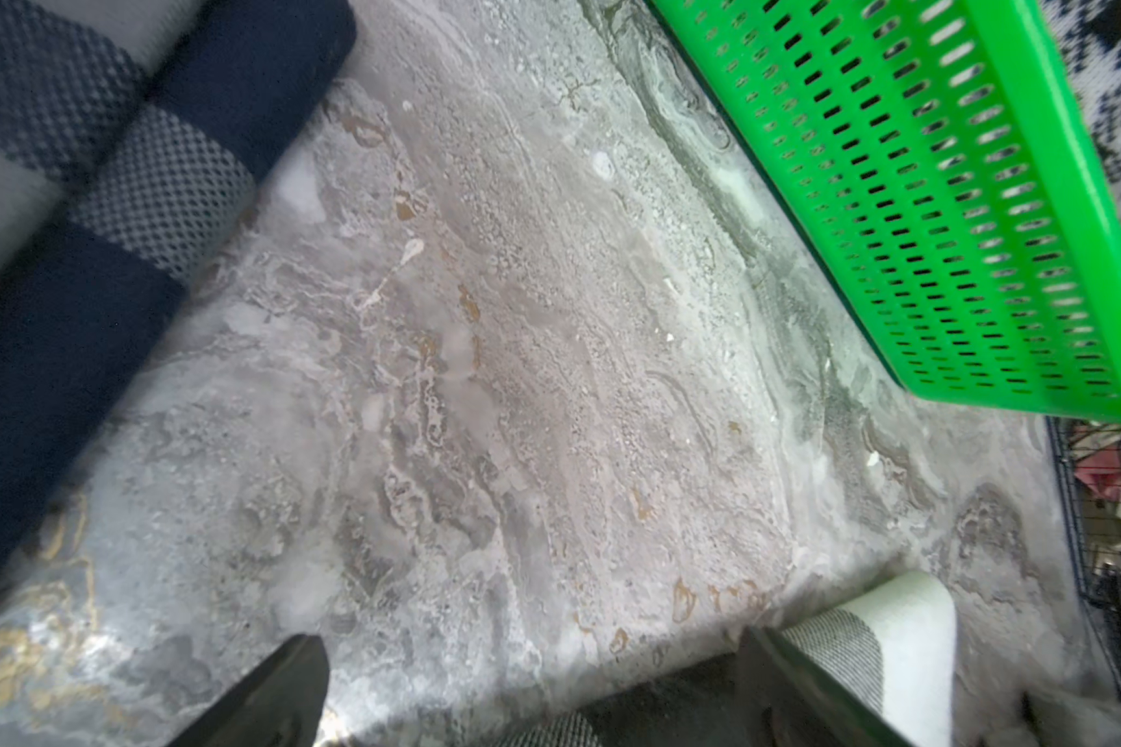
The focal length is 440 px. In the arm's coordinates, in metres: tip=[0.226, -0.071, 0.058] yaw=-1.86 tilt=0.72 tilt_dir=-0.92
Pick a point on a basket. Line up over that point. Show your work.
Basket: at (904, 115)
Going straight down, the gripper lands at: (464, 581)
Offset right in the picture ≈ 0.134 m
Offset up in the picture ≈ 0.145 m
Picture right, in the arm's axes = (cos(yaw), sin(yaw)) = (cos(-1.86), sin(-1.86)) = (-0.285, -0.958)
Picture up, in the arm's axes = (-sin(yaw), cos(yaw)) = (0.958, -0.285)
Move = offset right × picture right + offset up × picture up = 0.134 × (-0.285, -0.958) + 0.145 × (0.958, -0.285) = (0.101, -0.170) m
Target = tip + move = (0.226, -0.071) + (0.101, -0.170) = (0.327, -0.241) m
Distance to move = √(0.101² + (-0.170)²) = 0.198 m
Lined up before moving (within 0.02 m)? 0.198 ≥ 0.02, so no
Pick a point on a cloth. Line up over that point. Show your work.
Cloth: at (30, 374)
Going straight down, the gripper lands at: (464, 581)
Offset right in the picture ≈ -0.097 m
Offset up in the picture ≈ 0.055 m
Picture right, in the arm's axes = (cos(yaw), sin(yaw)) = (cos(-1.86), sin(-1.86)) = (-0.285, -0.958)
Picture up, in the arm's axes = (-sin(yaw), cos(yaw)) = (0.958, -0.285)
Move = offset right × picture right + offset up × picture up = -0.097 × (-0.285, -0.958) + 0.055 × (0.958, -0.285) = (0.080, 0.077) m
Target = tip + move = (0.226, -0.071) + (0.080, 0.077) = (0.306, 0.006) m
Distance to move = √(0.080² + 0.077²) = 0.111 m
Lined up before moving (within 0.02 m)? 0.111 ≥ 0.02, so no
